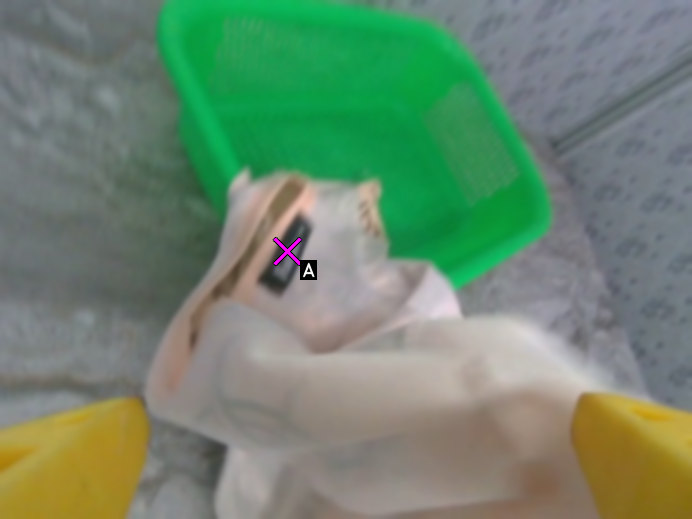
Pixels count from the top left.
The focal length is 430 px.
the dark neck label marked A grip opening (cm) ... 1.5
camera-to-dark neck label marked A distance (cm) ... 23.4
